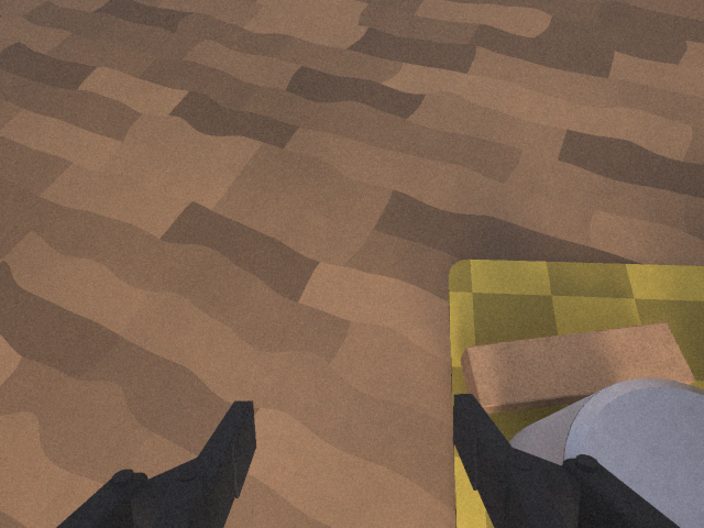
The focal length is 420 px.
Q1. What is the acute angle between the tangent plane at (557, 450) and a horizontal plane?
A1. 90 degrees

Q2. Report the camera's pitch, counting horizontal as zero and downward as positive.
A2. 61 degrees

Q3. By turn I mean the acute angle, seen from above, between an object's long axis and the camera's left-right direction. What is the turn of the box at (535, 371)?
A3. 6 degrees

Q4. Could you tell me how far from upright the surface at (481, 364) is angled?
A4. 90 degrees

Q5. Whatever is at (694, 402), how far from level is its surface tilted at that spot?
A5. 0 degrees

